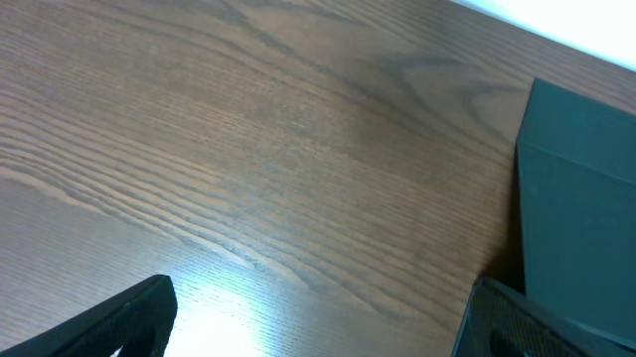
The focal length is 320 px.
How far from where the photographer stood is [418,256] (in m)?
0.338

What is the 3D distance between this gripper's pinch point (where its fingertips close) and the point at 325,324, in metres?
0.258

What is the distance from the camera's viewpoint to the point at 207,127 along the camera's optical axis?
33.7 cm

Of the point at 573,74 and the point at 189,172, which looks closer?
the point at 189,172

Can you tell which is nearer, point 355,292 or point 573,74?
point 355,292

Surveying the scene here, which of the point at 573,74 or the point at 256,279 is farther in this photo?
the point at 573,74

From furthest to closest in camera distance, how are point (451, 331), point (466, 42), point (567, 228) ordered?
point (466, 42)
point (451, 331)
point (567, 228)

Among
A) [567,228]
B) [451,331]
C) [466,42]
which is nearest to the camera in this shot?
[567,228]

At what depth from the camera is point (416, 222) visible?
0.341 metres

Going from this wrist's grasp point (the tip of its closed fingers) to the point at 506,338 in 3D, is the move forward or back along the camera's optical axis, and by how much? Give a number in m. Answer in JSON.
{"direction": "back", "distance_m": 0.017}

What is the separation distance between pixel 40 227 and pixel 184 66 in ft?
0.711

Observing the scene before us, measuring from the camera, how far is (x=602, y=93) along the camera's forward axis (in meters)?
0.368

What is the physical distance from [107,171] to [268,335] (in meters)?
0.234

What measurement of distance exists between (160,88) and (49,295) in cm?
23.2

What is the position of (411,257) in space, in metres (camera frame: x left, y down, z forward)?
(-0.096, 0.082, 0.337)

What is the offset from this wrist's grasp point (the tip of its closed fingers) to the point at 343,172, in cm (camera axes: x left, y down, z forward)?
(-2.5, -4.1, 24.6)

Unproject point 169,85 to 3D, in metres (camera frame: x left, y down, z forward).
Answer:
(0.159, -0.099, 0.339)

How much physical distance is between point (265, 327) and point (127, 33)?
34.1cm

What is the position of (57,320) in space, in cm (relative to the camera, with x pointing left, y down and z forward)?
(25.7, 13.9, 31.2)

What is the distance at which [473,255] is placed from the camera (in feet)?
1.120

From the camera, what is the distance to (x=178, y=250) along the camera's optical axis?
324mm

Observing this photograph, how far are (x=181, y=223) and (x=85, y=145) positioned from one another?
0.128 metres

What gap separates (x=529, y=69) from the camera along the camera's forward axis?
0.365 metres

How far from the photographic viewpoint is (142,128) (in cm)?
33.3

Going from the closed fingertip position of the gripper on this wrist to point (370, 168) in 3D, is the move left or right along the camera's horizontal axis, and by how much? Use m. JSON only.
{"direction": "right", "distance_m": 0.054}

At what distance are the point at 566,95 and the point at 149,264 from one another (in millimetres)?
490

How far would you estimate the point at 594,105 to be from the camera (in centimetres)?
36.5
